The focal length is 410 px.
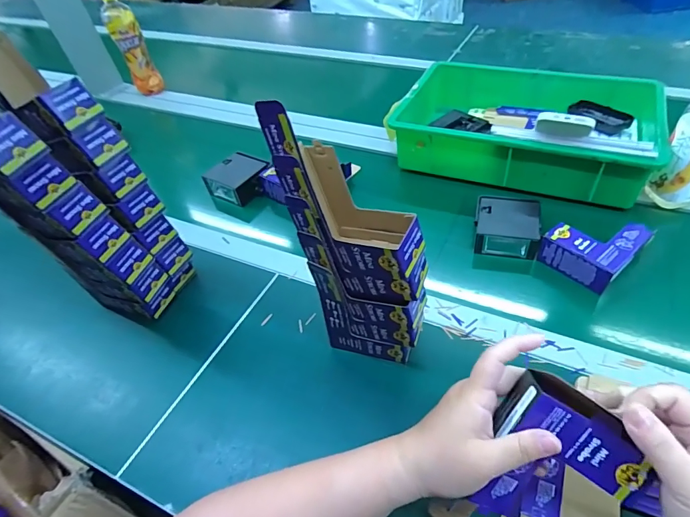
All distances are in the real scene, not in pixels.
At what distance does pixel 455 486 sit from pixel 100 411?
0.41m

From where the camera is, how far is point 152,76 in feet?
3.51

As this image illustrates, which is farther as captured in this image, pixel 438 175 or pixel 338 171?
pixel 438 175

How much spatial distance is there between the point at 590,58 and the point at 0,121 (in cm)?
114.8

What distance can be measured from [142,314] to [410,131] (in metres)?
0.48

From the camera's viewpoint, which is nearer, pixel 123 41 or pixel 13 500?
pixel 13 500

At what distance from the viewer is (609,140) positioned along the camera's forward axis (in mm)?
550

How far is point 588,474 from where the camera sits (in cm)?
27.5

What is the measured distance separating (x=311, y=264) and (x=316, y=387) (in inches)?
6.81

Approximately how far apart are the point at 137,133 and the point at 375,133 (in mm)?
721

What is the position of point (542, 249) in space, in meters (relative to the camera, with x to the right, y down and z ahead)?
(0.272, -0.012, 0.540)

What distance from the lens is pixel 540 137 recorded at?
0.59 meters

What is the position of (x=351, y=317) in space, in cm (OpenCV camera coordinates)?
(0.9, 6.4, 43.7)

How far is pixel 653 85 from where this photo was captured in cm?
65.8

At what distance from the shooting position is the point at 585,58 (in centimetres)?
97.6

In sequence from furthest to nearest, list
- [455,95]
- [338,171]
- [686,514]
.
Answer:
[455,95], [338,171], [686,514]

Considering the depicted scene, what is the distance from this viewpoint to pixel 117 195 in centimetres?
48.0

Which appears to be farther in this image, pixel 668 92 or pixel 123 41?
pixel 123 41

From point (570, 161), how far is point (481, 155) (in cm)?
12.8

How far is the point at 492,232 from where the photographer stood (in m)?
0.56

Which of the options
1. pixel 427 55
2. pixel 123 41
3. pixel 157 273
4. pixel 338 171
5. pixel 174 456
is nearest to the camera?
pixel 338 171

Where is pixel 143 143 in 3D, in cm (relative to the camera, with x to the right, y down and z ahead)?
(-52.8, -30.4, 114.8)

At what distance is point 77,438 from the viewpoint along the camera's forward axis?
480 mm
